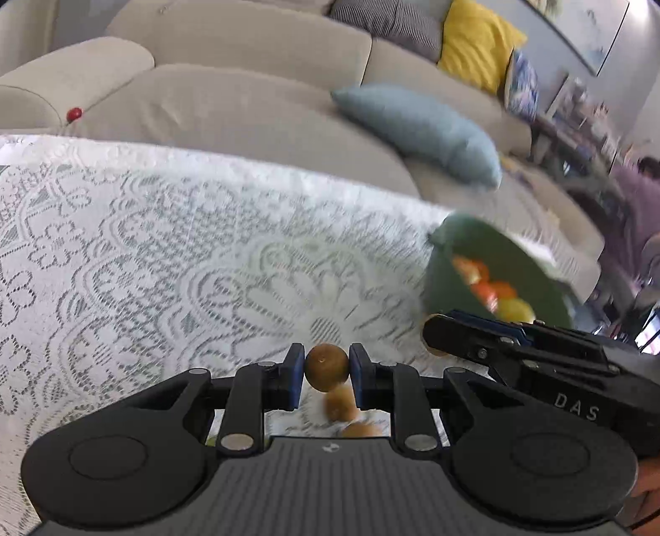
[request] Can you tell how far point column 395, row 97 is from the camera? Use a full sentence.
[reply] The z-distance from the camera to point column 395, row 97 is 68 centimeters.
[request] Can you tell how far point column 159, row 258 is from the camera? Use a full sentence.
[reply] The z-distance from the camera to point column 159, row 258 is 26 centimeters.
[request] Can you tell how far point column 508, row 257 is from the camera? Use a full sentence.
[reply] The z-distance from the camera to point column 508, row 257 is 38 centimeters.
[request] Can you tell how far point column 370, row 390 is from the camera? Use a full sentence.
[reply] The z-distance from the camera to point column 370, row 390 is 10 centimeters.
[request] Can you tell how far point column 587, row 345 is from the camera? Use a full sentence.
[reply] The z-distance from the camera to point column 587, row 345 is 14 centimeters.
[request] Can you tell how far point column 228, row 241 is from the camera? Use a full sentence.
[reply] The z-distance from the camera to point column 228, row 241 is 30 centimeters.
